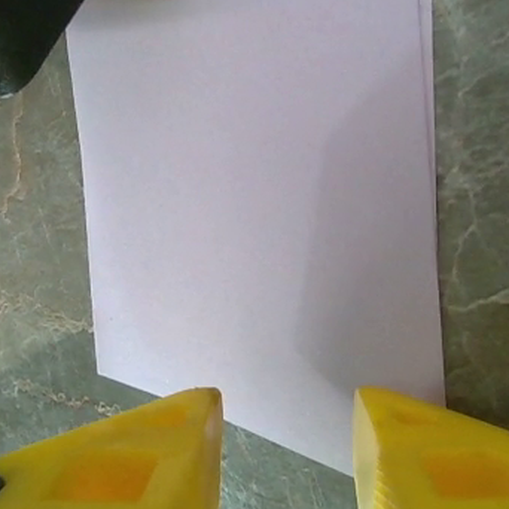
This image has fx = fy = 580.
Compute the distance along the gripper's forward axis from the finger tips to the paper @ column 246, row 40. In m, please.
The paper @ column 246, row 40: 0.037 metres.

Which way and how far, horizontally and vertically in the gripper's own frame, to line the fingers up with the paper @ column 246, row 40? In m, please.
Move the gripper 0.008 metres left and 0.052 metres up.

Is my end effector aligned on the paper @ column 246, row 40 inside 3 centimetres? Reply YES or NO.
NO.

